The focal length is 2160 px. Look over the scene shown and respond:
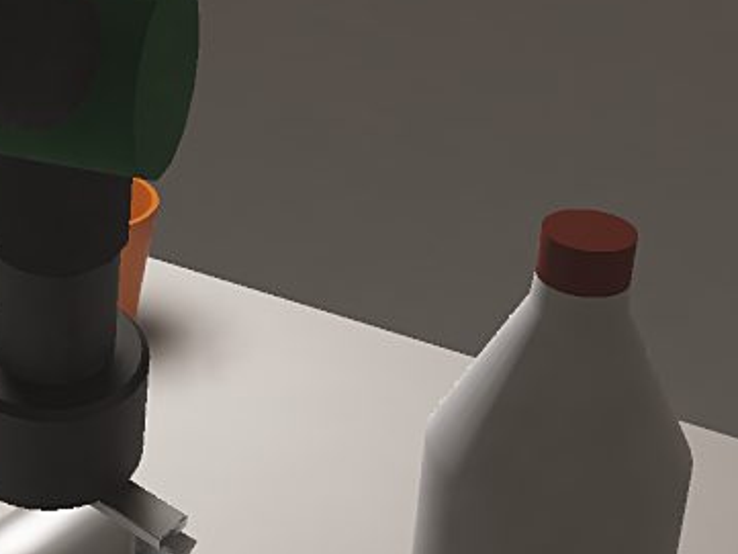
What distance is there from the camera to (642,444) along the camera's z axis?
0.680 m

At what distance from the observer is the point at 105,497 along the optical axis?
0.794 meters

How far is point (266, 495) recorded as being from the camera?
3.581 ft

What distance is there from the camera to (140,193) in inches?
47.48

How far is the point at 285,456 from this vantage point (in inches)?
44.32

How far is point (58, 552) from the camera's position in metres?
0.841

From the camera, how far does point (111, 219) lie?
2.368 feet

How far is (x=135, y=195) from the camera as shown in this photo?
120.9cm
